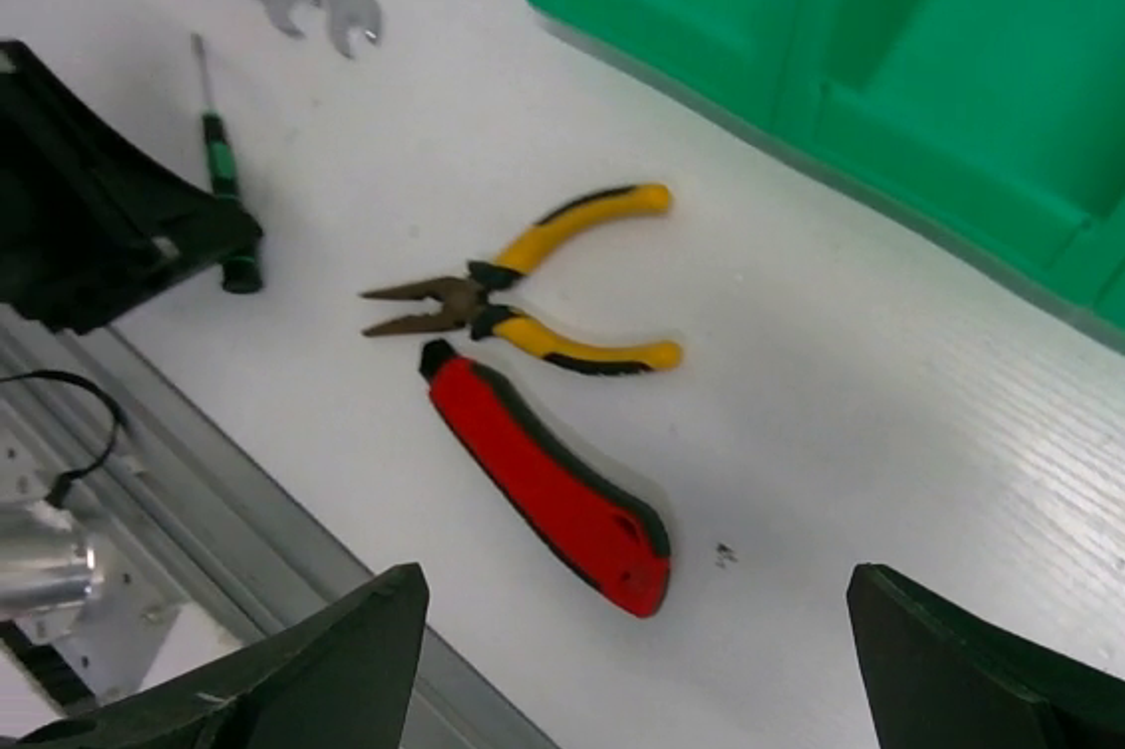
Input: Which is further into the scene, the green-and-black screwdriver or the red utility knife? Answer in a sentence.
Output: As for the green-and-black screwdriver and the red utility knife, the farther away is the green-and-black screwdriver.
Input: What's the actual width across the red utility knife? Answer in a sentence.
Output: Width-wise, the red utility knife comes in at 3.2 centimeters.
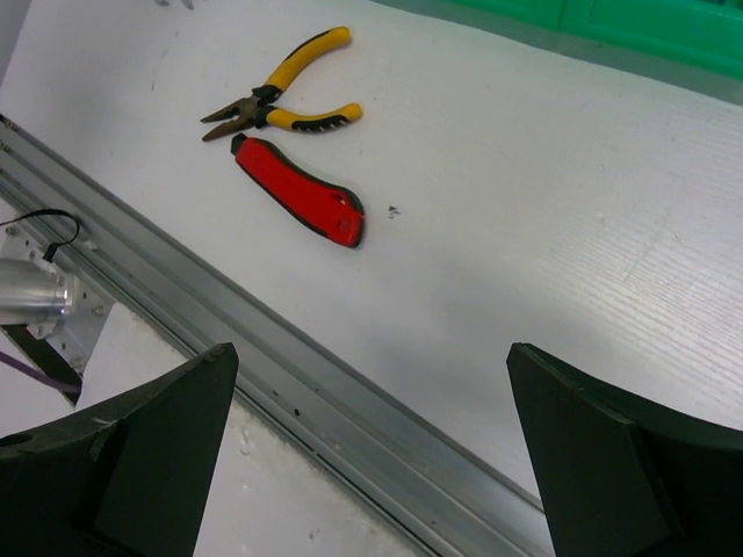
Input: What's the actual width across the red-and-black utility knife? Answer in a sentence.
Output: Width-wise, the red-and-black utility knife comes in at 3.1 centimeters.
